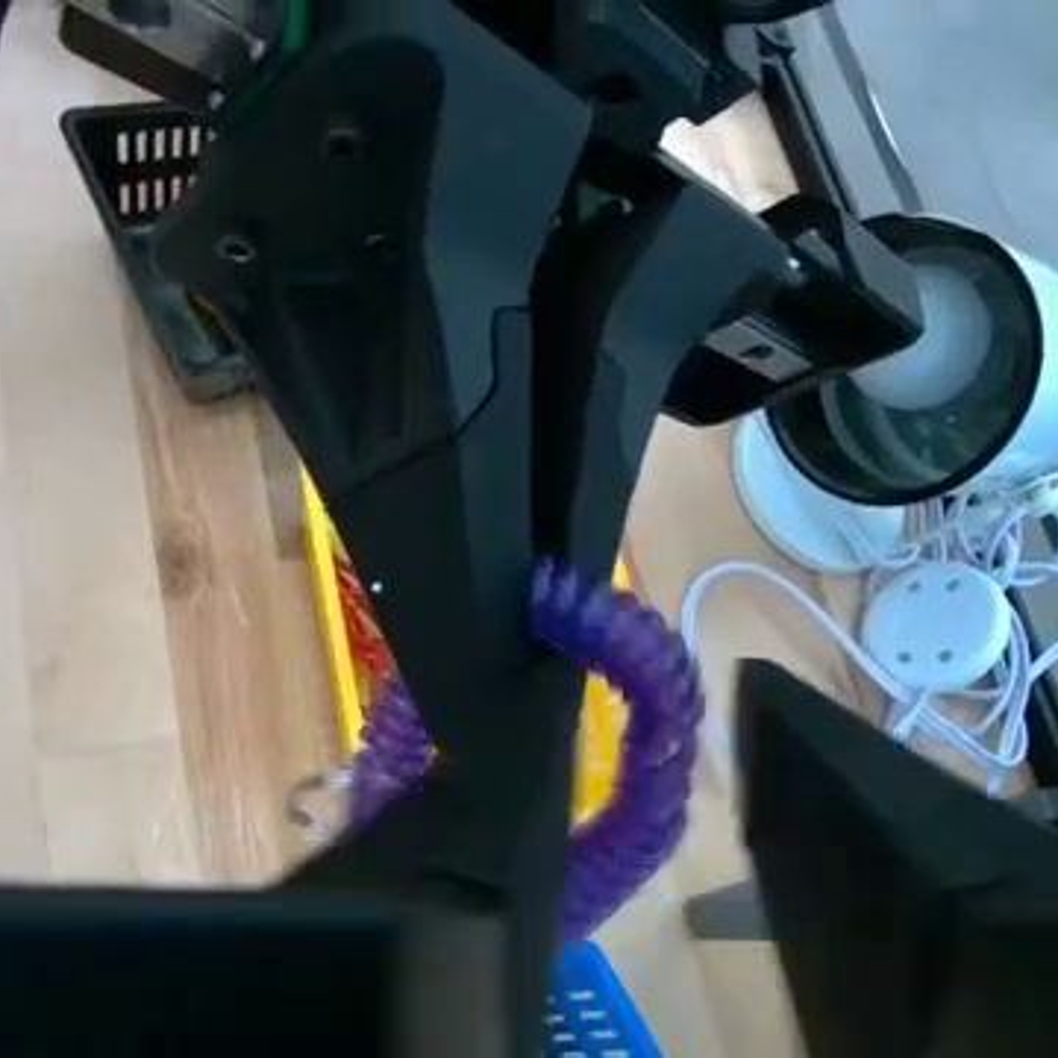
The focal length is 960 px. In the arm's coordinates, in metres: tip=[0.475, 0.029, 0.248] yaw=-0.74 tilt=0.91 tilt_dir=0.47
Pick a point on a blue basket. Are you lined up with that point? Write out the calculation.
Blue basket: pixel (595, 1015)
Spot straight below the gripper: (658, 694)
Error right in the image ≈ 0.100 m (measured parallel to the ground, though from here the point appears left of the landing spot)
Error up in the image ≈ -0.034 m
Image right, in the arm's axes = (cos(yaw), sin(yaw)) = (cos(-0.74), sin(-0.74)) = (0.738, -0.674)
Image up, in the arm's axes = (-sin(yaw), cos(yaw)) = (0.674, 0.738)
Move = error right × image right + error up × image up = 0.100 × (0.738, -0.674) + (-0.034) × (0.674, 0.738) = (0.051, -0.092) m
Target = tip + move = (0.475, 0.029) + (0.051, -0.092) = (0.526, -0.063) m
Distance to move = √(0.051² + (-0.092)²) = 0.105 m
Lined up (within 0.02 m)? 0.105 ≥ 0.02, so no
